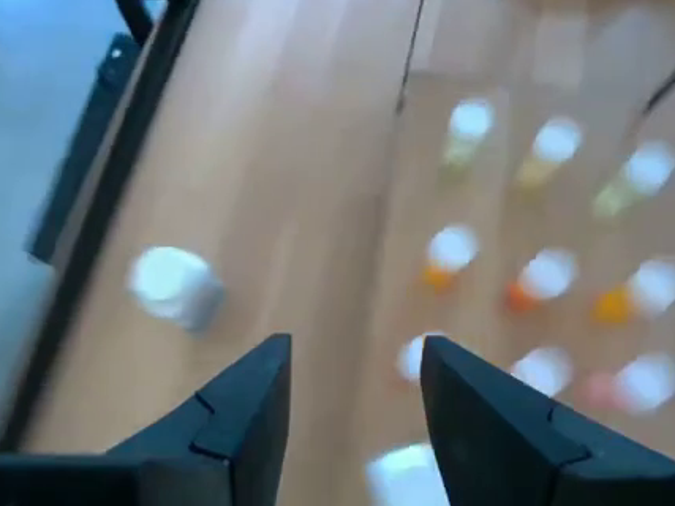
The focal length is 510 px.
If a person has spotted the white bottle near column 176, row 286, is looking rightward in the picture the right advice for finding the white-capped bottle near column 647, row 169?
yes
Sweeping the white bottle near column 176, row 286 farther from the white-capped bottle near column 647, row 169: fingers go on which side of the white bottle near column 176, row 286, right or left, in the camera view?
right
